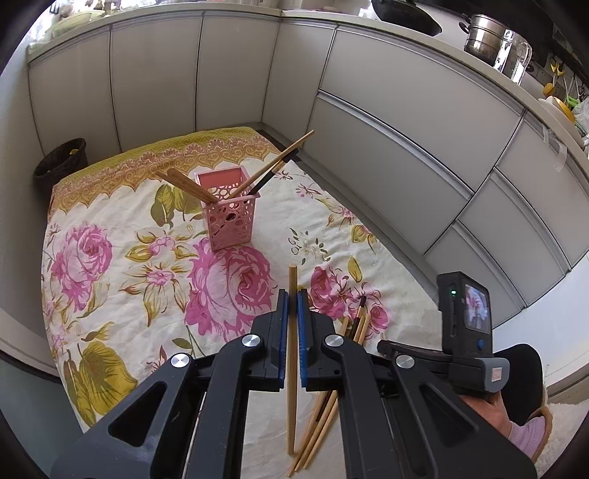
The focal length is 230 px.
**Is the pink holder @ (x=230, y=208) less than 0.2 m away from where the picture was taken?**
no

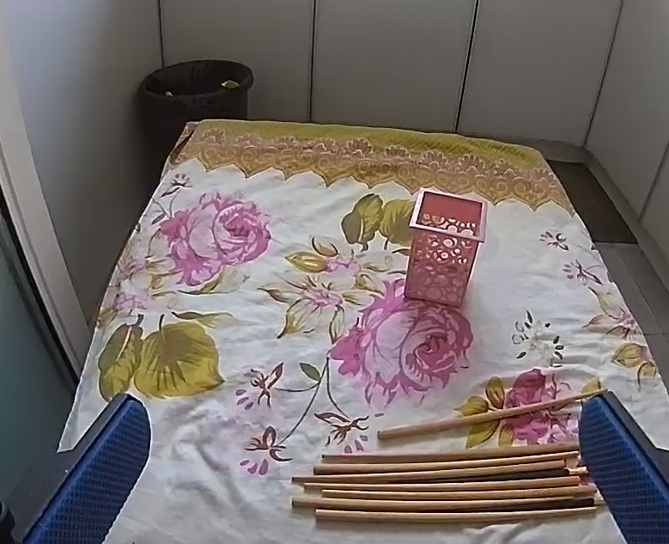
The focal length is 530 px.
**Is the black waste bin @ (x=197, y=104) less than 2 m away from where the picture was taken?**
yes

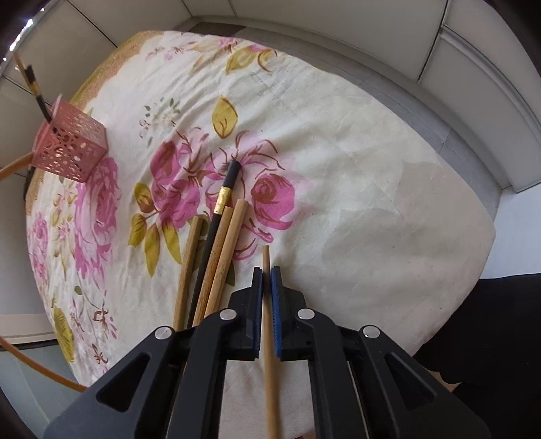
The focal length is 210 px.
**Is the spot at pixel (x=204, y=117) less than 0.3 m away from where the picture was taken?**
yes

